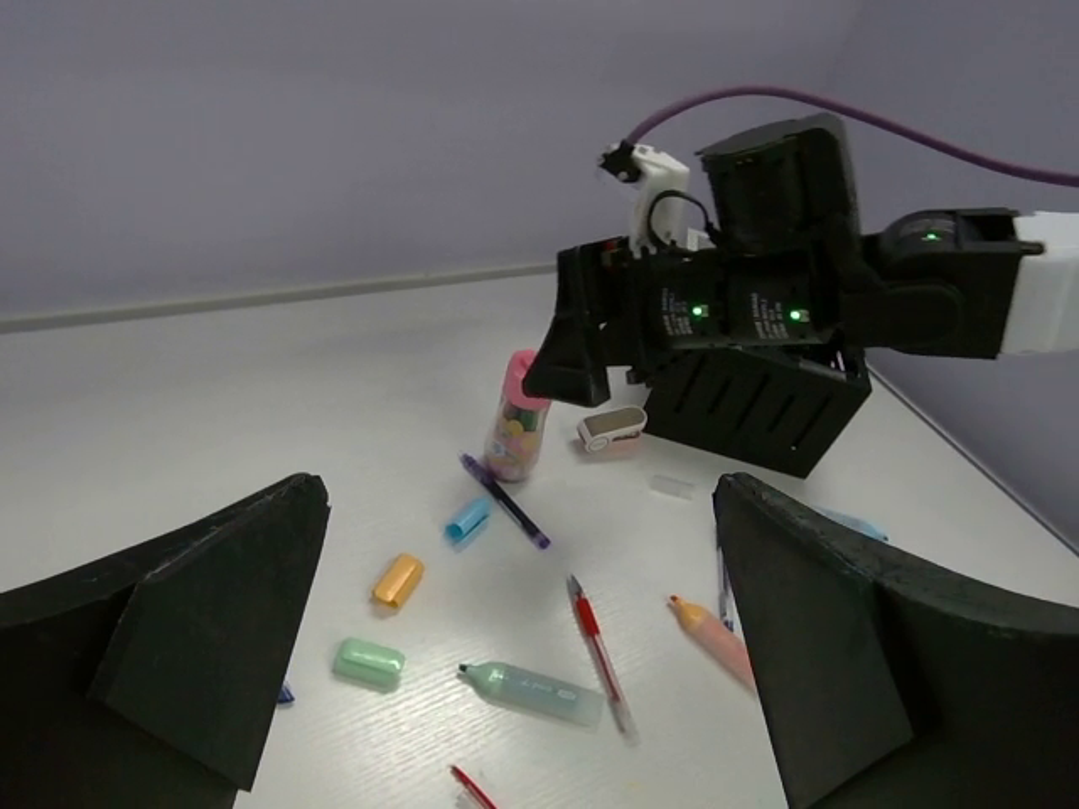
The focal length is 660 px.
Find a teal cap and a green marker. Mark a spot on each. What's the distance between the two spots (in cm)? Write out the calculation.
Teal cap: pixel (361, 661), depth: about 42.9 cm
Green marker: pixel (503, 683), depth: about 44.5 cm
Gap in the image plane: about 9.4 cm
Depth gap = 44.5 - 42.9 = 1.6 cm
Total distance = sqrt(gap in the image plane^2 + depth gap^2) = sqrt(9.4^2 + 1.6^2) = 9.5 cm
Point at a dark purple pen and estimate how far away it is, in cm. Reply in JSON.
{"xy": [474, 467], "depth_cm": 58.0}
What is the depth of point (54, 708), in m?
0.069
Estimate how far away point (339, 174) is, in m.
0.676
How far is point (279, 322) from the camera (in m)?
0.662
